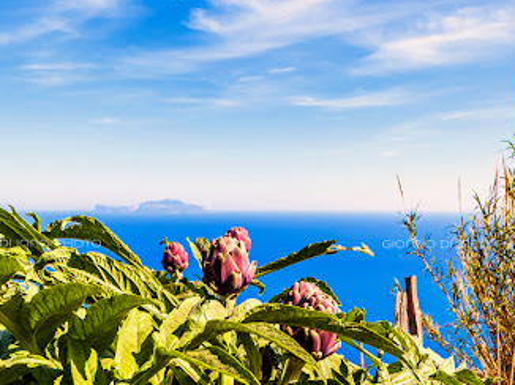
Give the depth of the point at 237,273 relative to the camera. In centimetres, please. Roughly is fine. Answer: 131 centimetres.
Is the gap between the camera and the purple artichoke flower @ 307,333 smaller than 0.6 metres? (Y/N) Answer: N.
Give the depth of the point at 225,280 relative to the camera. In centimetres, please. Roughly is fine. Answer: 131 centimetres.
